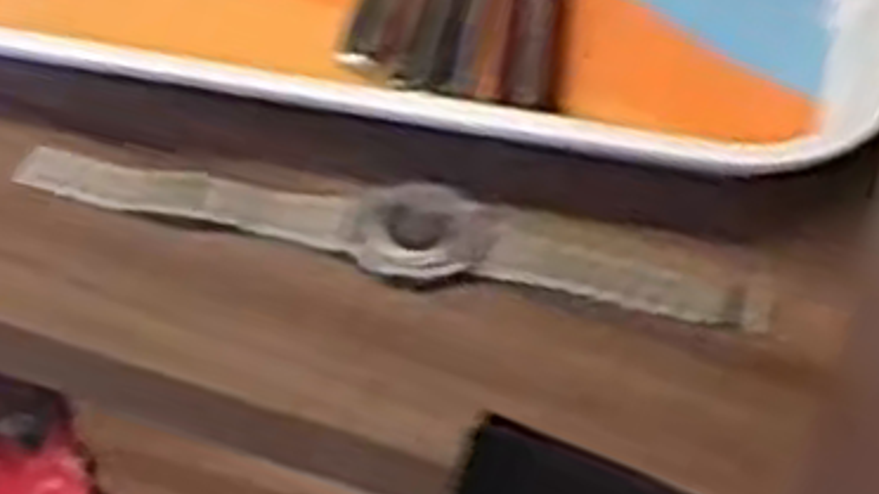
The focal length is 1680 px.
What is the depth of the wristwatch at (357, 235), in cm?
47.1
